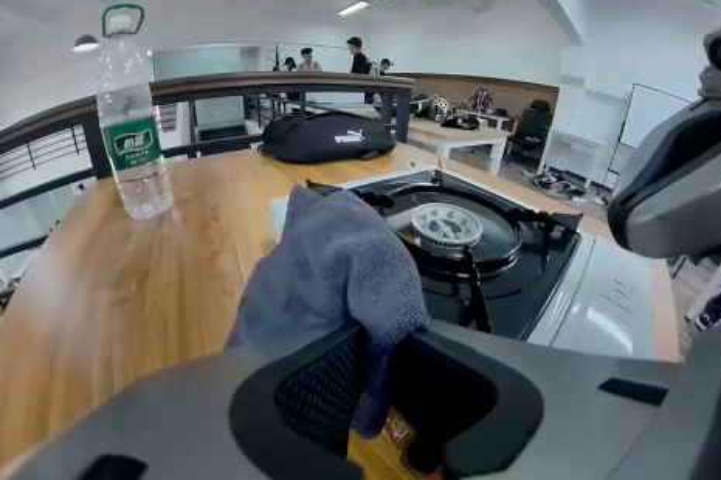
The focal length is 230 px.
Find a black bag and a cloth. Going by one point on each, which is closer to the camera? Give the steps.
Black bag: at (315, 137), depth ≈ 55.9 cm
Cloth: at (338, 267), depth ≈ 10.4 cm
Comparison: 10.4 < 55.9
Closer: cloth
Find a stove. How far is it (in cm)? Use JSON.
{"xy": [507, 270], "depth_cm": 16.0}
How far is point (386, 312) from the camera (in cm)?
8.9
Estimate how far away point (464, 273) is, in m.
0.156
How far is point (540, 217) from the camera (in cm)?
19.8
